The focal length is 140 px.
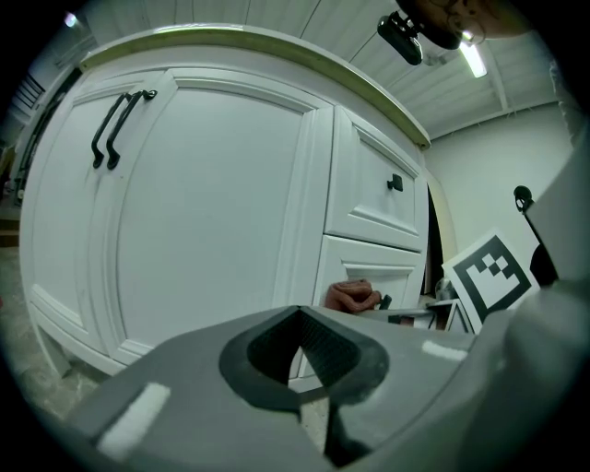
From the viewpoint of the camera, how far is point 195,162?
124mm

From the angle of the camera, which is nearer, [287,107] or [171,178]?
[171,178]

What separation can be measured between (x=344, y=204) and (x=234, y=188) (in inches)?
5.49

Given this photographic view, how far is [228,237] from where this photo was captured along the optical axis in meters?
0.138

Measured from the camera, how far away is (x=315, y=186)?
168 millimetres

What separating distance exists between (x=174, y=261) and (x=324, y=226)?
17.8 cm

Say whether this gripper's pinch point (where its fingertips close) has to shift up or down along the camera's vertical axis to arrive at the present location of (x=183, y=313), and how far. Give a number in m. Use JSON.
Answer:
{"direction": "down", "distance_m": 0.031}

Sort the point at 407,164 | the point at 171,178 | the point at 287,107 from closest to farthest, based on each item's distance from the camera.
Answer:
the point at 171,178
the point at 287,107
the point at 407,164

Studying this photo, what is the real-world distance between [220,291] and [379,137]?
35.8 cm

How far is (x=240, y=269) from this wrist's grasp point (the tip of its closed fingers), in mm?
77

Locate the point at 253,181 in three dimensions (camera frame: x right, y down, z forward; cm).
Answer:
(-4.8, -6.3, 14.7)

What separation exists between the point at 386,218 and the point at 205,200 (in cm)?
27.0

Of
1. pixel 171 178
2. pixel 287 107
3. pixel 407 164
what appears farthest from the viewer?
pixel 407 164

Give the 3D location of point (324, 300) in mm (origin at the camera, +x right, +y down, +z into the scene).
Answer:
(37, 83, 169)

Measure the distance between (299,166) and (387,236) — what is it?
18.6 cm

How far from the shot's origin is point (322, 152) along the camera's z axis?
0.172m

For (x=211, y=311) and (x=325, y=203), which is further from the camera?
(x=325, y=203)

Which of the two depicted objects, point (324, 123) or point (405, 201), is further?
point (405, 201)

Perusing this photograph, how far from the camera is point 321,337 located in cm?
7.8

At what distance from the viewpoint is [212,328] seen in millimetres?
65

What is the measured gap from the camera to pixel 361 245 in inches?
7.54

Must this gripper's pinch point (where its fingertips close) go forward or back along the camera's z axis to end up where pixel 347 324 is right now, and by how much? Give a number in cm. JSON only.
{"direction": "back", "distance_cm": 3.7}

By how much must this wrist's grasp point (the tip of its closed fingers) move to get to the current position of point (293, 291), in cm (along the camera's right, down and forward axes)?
(-1.1, 1.2, 4.8)

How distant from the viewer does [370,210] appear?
20.4 centimetres

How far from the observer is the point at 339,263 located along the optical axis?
17.7cm

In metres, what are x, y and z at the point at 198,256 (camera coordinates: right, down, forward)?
(-0.101, 0.021, 0.126)

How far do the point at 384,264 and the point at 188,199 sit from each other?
0.965ft
